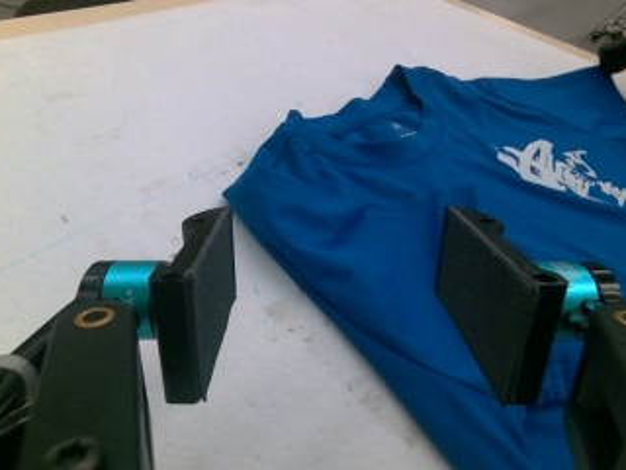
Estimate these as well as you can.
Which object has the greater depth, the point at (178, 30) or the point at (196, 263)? point at (178, 30)
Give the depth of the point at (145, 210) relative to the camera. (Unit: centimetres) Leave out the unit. 20.3
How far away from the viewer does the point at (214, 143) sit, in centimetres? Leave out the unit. 25.3
